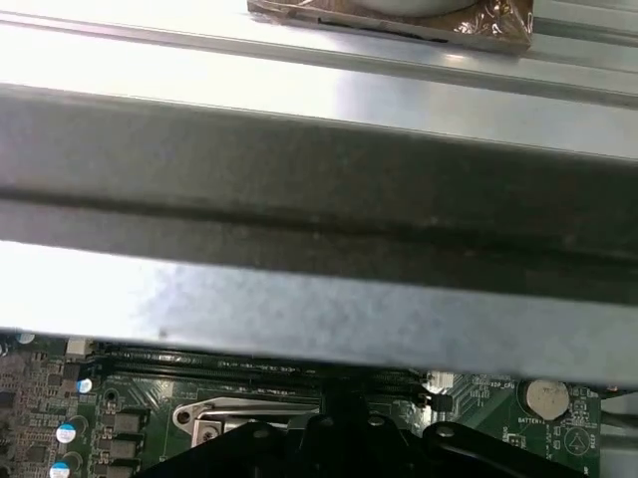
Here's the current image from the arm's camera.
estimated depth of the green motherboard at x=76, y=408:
16.7 cm.
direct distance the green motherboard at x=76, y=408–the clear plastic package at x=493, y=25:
28.3 cm.
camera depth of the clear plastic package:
21.8 cm.
